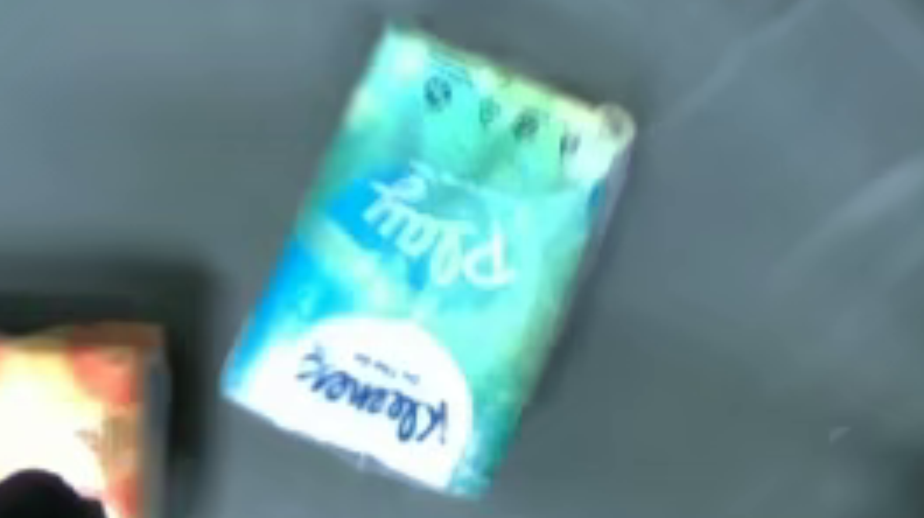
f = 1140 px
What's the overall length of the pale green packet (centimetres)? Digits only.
7.5
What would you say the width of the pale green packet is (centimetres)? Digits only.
5.1
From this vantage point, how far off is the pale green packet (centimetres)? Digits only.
20.4
